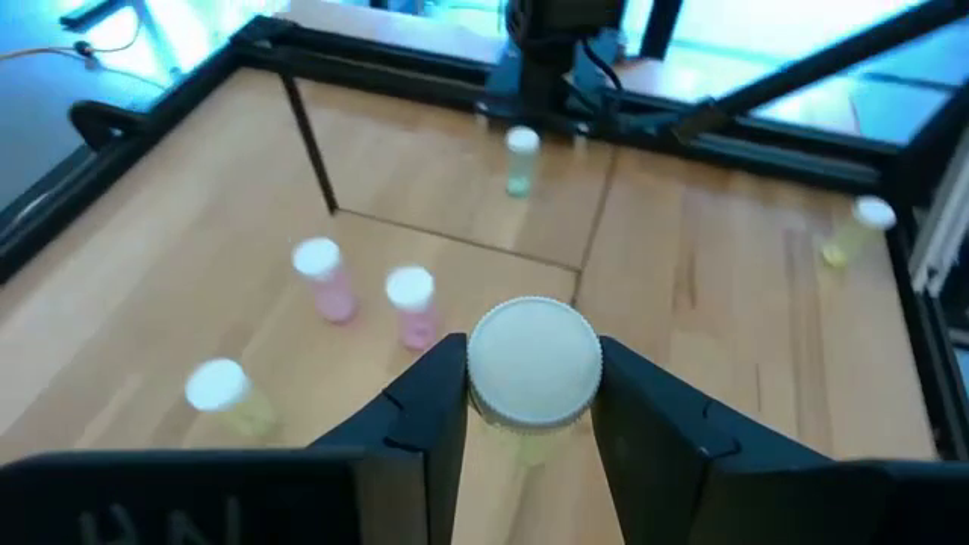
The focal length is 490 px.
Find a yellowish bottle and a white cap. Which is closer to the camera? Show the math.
Yellowish bottle: pixel (872, 214), depth ≈ 38.8 cm
White cap: pixel (220, 385), depth ≈ 24.0 cm
Comparison: 24.0 < 38.8
Closer: white cap
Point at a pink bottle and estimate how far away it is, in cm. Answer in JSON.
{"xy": [318, 262], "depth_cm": 28.6}
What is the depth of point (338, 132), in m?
0.520
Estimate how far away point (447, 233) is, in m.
0.441
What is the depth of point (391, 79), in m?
0.558
